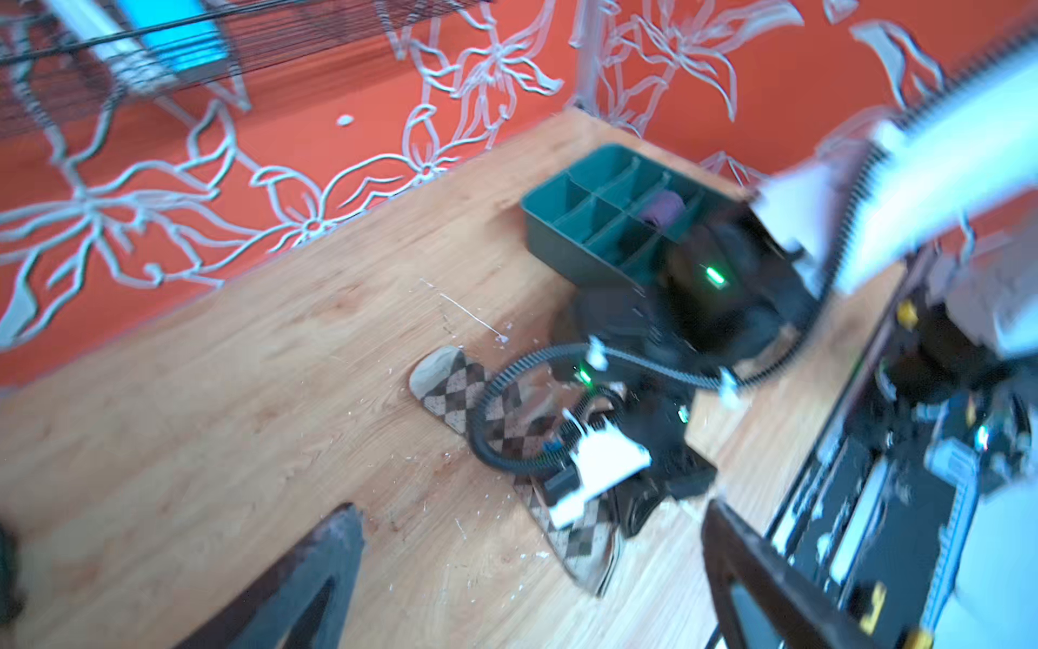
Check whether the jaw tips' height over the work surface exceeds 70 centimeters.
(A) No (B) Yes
(A)

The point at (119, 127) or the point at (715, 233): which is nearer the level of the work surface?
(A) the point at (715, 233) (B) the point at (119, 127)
(B)

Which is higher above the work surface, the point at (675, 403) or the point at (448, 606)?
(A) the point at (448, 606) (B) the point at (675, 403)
(B)

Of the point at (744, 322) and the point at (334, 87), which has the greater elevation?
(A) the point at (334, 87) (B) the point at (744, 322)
(B)

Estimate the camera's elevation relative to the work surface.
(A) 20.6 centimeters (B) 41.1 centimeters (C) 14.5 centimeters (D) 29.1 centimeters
(B)

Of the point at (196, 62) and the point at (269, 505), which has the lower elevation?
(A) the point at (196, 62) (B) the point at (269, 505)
(B)

